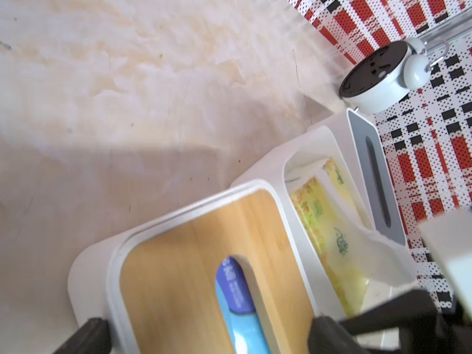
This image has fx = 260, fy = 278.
> If the yellow-green pack located at column 329, row 230 and the grey lid located at column 368, row 168 were lined up directly in front of the lens without changing how far each is from it, which would be at least partly hidden, the grey lid located at column 368, row 168 or the yellow-green pack located at column 329, row 230?
the grey lid
> In a depth map where nearer surfaces are rendered brighter, which of the yellow-green pack located at column 329, row 230 or the grey lid located at column 368, row 168 would appear darker?
the grey lid
